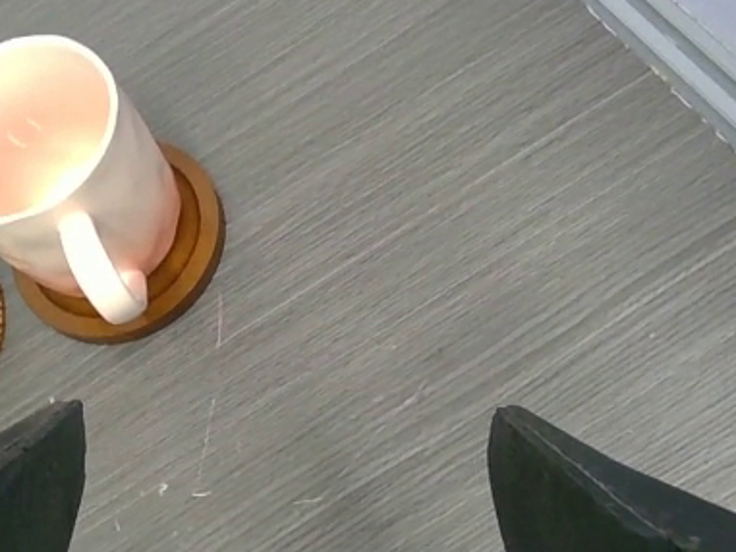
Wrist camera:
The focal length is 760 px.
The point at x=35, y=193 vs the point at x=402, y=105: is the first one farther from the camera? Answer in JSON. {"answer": false}
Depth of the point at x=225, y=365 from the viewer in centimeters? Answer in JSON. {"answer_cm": 34.2}
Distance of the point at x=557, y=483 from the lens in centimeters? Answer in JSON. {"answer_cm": 11.2}
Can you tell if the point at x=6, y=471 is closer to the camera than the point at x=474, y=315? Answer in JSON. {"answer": true}
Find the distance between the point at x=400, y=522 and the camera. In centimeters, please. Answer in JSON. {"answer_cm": 30.4}
